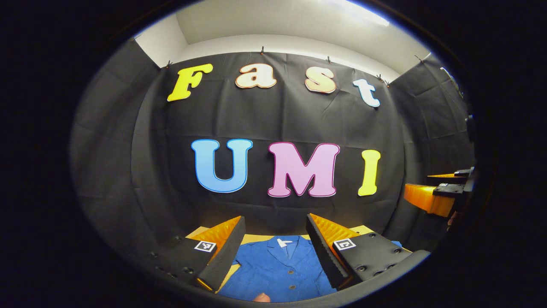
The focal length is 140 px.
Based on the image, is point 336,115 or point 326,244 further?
point 336,115

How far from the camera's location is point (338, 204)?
655 mm

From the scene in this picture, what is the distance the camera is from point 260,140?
653 mm

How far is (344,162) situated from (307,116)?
13.11 inches

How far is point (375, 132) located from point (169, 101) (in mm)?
1290

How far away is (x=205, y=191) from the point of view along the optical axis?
0.655 m

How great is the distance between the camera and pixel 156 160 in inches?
24.31

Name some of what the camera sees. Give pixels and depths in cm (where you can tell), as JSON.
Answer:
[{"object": "blue buttoned garment", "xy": [277, 267]}, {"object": "black cloth wall", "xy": [277, 128], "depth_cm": 65.0}, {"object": "wooden table", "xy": [260, 238], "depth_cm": 64.4}]

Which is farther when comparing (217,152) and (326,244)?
(217,152)

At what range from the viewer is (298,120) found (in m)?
0.645

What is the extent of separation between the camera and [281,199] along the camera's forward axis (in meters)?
0.660

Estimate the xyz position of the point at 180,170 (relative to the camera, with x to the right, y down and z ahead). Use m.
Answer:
(-0.526, 0.082, 0.646)

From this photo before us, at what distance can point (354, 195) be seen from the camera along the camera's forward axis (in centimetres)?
64.9

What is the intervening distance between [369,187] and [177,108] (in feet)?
4.087

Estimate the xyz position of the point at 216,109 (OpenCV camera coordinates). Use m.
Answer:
(-0.304, -0.287, 0.642)

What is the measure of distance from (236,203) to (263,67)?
2.917 feet

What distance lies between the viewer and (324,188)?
2.135 ft
